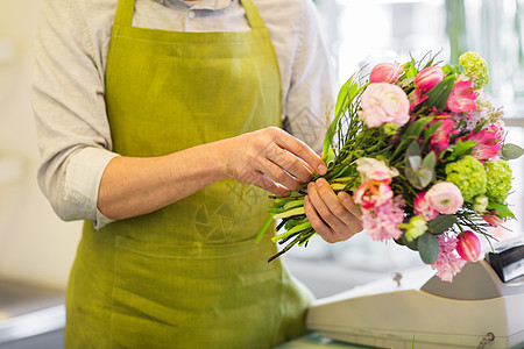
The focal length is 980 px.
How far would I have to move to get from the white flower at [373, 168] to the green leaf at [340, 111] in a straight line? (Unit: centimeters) 22.6 centimeters.
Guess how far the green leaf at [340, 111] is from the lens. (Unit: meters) 1.609 meters.
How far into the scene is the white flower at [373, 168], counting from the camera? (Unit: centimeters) 140.6 centimeters.
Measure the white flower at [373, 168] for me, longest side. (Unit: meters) 0.059 meters.
